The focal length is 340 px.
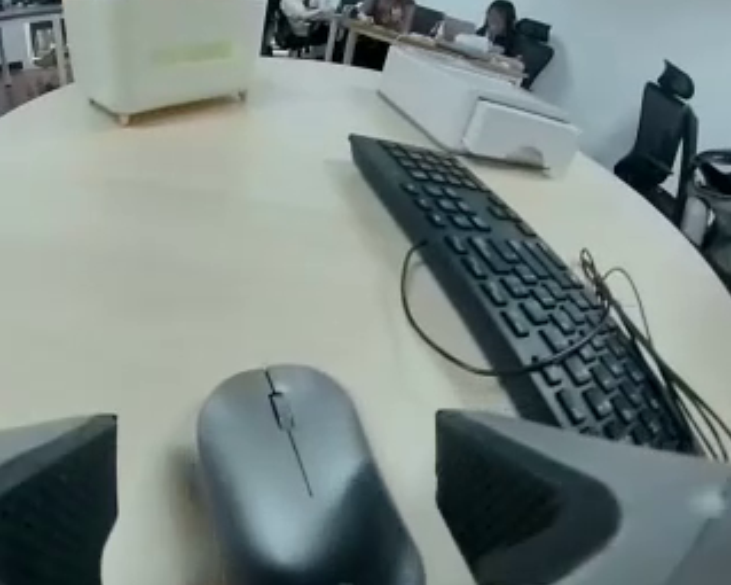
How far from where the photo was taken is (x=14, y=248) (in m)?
0.139

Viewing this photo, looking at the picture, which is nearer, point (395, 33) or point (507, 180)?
point (507, 180)

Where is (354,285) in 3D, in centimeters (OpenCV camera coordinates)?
(-0.6, -0.4, 20.3)

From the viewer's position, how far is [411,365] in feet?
0.573

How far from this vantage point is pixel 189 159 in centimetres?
25.1

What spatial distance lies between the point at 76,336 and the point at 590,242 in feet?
1.425

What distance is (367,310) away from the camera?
19.2 centimetres

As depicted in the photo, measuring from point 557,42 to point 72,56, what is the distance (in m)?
3.438

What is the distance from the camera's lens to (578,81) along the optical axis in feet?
7.923

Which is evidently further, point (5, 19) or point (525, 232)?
point (5, 19)

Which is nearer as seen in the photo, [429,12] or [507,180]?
[507,180]

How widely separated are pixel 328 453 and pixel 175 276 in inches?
4.86

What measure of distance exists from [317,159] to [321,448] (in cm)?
26.3

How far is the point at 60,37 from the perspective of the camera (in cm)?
132.5

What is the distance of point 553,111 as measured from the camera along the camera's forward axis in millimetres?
408

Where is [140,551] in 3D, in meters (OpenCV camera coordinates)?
(-0.068, 0.090, 0.087)

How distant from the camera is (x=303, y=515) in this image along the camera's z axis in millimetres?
93

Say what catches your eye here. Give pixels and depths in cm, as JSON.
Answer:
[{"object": "dark grey mouse", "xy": [308, 526], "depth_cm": 9.5}]
